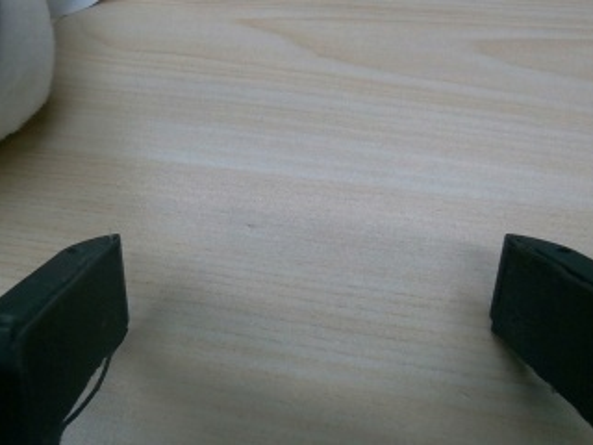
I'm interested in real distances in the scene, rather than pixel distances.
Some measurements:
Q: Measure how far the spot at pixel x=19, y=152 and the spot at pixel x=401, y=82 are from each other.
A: Best guess: 5.1 inches.
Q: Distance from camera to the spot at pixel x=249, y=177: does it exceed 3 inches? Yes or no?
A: yes
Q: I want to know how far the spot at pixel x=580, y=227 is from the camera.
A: About 4.5 inches from the camera.
